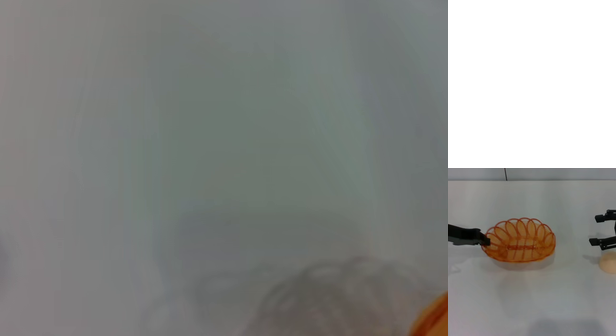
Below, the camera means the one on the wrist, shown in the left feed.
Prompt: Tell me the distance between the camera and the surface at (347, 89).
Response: 36.7 cm

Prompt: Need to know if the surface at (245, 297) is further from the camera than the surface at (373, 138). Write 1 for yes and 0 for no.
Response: 0

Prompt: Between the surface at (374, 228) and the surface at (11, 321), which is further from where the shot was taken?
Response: the surface at (374, 228)

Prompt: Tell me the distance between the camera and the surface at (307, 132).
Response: 32.8 cm

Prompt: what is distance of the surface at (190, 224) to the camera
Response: 25.8 cm

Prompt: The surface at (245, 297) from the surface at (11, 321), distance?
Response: 10.0 cm

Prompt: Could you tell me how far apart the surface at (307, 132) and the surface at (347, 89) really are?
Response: 5.7 cm

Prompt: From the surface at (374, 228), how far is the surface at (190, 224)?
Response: 12.1 cm

